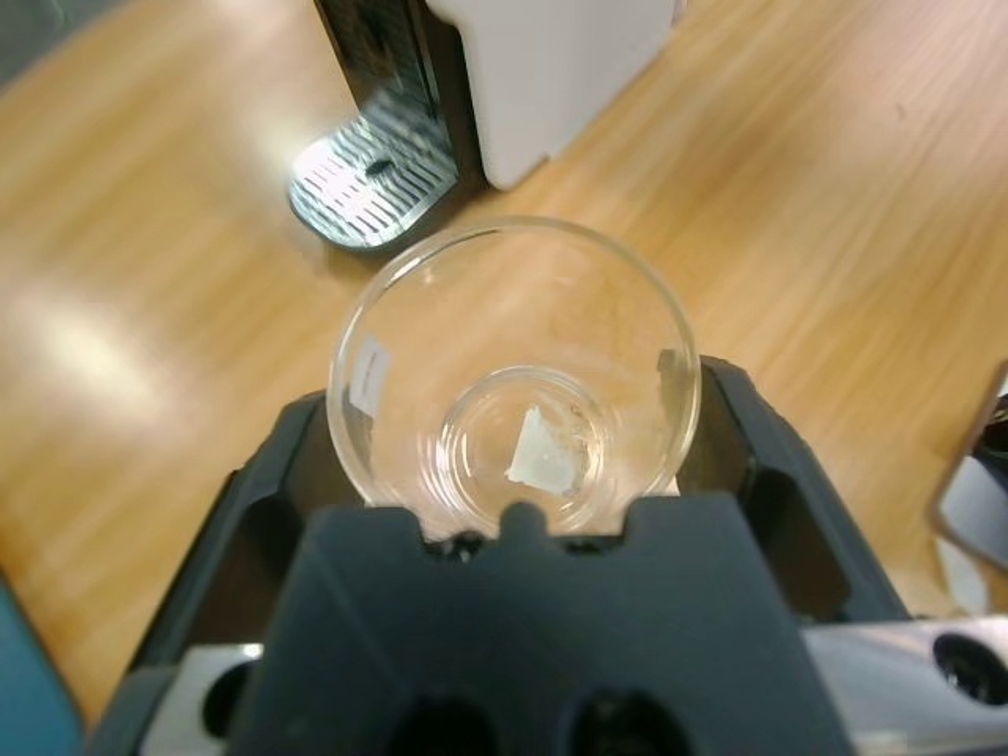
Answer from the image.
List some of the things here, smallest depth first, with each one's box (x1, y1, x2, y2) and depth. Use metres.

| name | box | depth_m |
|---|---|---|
| blue object | [0, 576, 82, 756] | 0.205 |
| white coffee machine | [290, 0, 677, 257] | 0.224 |
| silver and black object | [290, 0, 485, 255] | 0.267 |

